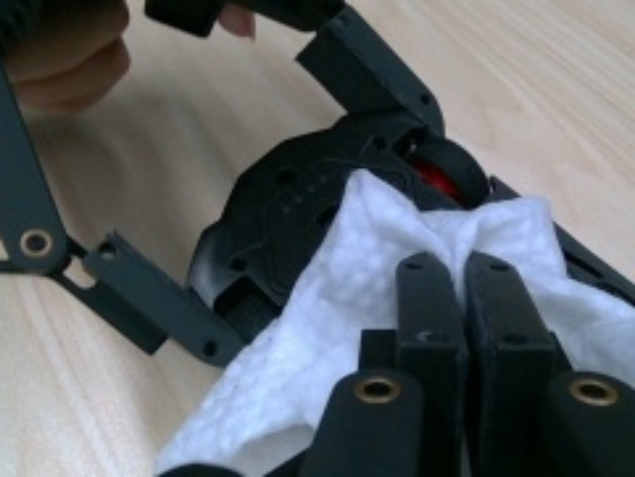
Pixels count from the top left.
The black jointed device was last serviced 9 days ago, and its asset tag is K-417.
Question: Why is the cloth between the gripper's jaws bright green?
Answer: It isn't green; it's white.

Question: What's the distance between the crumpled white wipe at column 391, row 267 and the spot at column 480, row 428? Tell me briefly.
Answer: 2.8cm or so.

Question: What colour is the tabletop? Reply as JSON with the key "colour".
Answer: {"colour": "light beige"}

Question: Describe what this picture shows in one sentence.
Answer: A black gripper holds a white cloth or wipe against a black jointed device on a light wooden surface, with part of a person's hand at the top left.

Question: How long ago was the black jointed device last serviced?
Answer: 9 days ago

